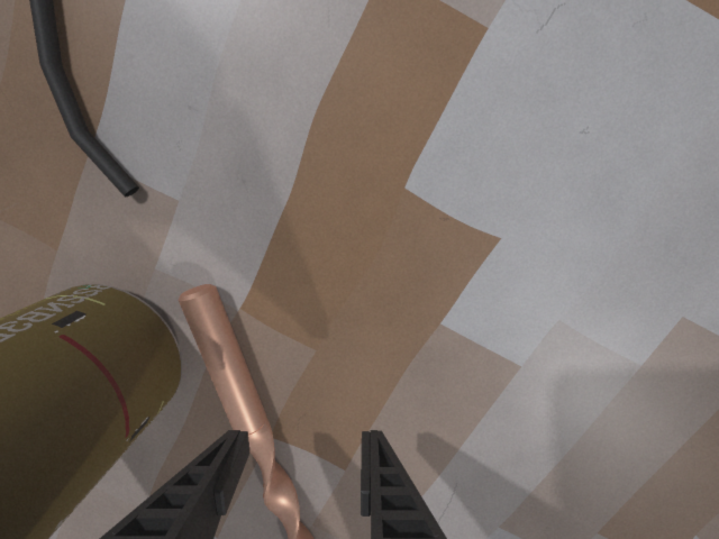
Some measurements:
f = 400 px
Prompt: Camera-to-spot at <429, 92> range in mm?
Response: 110 millimetres

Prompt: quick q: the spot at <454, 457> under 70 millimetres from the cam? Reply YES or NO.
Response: NO

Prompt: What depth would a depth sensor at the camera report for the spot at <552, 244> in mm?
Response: 120 millimetres

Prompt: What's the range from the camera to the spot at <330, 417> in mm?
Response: 145 millimetres

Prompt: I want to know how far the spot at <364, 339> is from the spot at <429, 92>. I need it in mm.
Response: 79 millimetres

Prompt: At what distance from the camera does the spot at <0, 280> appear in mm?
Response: 140 millimetres

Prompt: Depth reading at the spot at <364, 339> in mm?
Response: 135 millimetres

